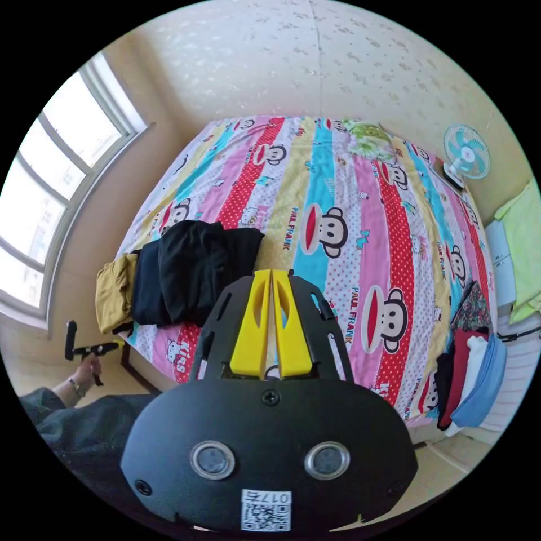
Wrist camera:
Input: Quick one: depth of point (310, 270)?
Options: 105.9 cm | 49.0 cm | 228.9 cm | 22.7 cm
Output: 49.0 cm
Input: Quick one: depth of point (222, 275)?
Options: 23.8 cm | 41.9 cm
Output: 41.9 cm
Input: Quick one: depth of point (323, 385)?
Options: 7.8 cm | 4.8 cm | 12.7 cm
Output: 4.8 cm
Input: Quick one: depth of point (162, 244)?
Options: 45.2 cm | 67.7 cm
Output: 45.2 cm
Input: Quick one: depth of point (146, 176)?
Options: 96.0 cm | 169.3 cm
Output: 96.0 cm
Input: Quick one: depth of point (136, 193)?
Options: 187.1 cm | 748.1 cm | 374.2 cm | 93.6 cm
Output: 93.6 cm
